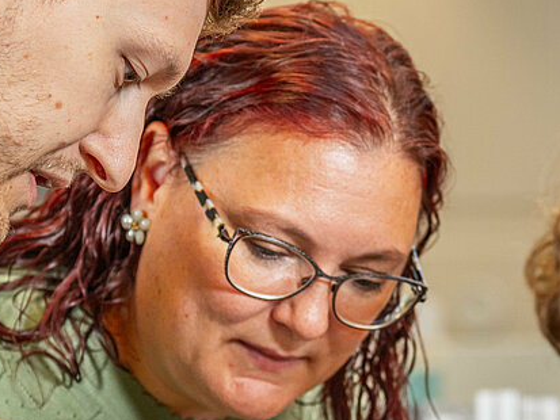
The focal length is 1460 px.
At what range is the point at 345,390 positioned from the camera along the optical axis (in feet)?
4.72

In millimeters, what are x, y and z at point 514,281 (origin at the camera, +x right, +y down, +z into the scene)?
(858, 260, 5294)

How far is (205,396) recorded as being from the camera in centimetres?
125

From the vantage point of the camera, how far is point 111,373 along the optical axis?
1.30 m

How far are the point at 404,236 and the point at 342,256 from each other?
7 cm

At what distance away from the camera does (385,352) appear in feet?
4.66

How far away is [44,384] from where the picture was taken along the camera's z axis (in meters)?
1.26

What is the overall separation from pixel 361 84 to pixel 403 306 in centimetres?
21

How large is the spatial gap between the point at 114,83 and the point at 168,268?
0.40 meters

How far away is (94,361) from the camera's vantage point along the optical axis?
1294 mm

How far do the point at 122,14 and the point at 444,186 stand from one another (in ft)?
2.04

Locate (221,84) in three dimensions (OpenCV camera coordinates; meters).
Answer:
(-0.05, -0.11, 1.25)

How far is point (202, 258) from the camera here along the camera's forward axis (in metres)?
1.20

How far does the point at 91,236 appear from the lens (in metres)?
1.30

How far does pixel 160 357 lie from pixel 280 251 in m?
0.16

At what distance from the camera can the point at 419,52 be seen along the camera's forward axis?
212 inches

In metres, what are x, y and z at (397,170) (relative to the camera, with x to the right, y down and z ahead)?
(0.10, -0.03, 1.23)
